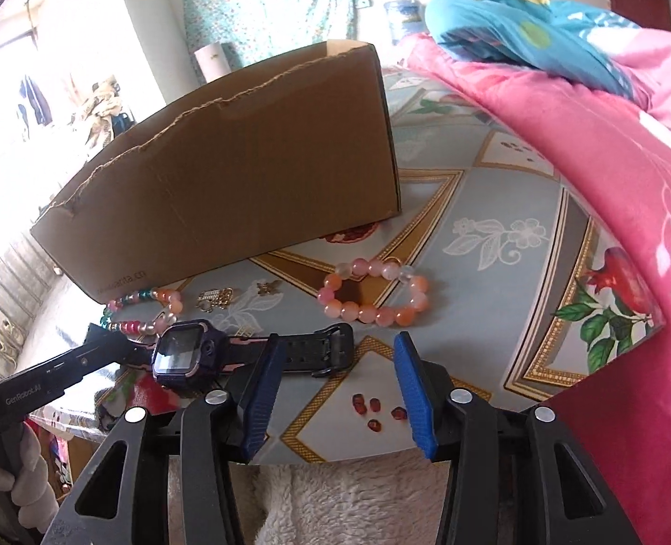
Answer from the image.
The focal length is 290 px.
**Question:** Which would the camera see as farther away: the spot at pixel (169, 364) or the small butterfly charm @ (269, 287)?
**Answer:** the small butterfly charm @ (269, 287)

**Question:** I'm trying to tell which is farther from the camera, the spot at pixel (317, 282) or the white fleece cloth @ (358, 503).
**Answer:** the spot at pixel (317, 282)

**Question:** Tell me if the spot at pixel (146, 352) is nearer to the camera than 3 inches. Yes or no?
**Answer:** no

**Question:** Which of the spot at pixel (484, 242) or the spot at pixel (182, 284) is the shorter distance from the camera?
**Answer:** the spot at pixel (484, 242)

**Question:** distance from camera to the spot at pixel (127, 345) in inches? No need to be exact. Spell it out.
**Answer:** six inches

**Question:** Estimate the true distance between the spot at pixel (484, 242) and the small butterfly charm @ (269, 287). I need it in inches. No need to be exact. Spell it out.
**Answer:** five inches

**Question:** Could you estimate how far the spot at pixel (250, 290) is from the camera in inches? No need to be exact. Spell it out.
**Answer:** seven inches

